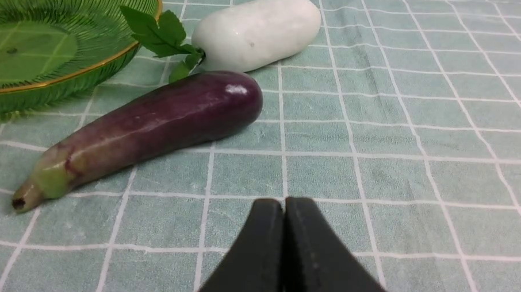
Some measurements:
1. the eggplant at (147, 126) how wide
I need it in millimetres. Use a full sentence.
To fit around the eggplant at (147, 126), the fingers should spread 37 mm.
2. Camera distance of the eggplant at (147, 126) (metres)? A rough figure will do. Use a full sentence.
The eggplant at (147, 126) has a depth from the camera of 0.32 m.
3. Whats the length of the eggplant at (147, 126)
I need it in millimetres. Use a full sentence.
The physical length of the eggplant at (147, 126) comes to roughly 151 mm.
